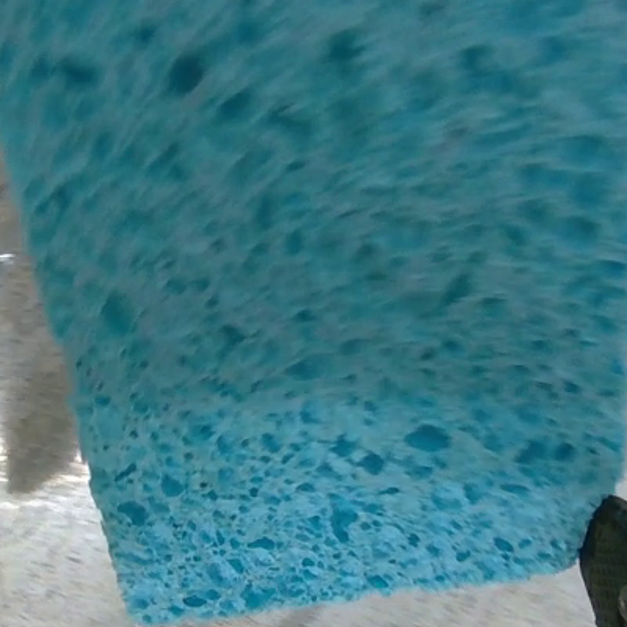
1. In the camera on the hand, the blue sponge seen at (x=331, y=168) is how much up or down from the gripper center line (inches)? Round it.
up 2
